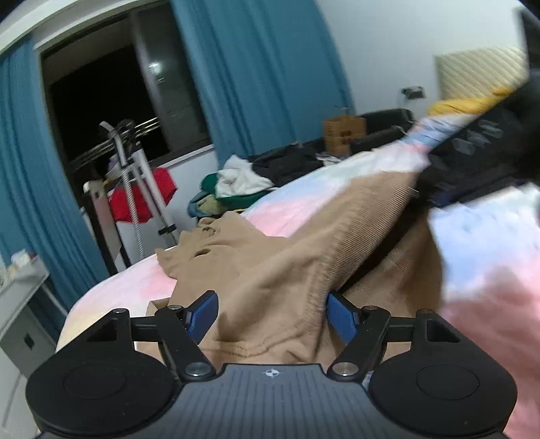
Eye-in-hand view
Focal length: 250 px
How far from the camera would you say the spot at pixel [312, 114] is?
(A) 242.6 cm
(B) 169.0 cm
(B)
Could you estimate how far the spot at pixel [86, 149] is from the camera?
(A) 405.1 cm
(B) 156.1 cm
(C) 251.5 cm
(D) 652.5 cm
(B)
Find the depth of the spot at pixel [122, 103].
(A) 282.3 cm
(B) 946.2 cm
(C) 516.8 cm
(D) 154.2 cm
(D)
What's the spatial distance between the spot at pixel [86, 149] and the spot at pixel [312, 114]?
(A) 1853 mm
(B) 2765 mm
(A)
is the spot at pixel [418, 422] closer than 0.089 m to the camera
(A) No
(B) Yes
(B)
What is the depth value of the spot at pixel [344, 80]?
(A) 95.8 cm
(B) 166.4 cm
(B)
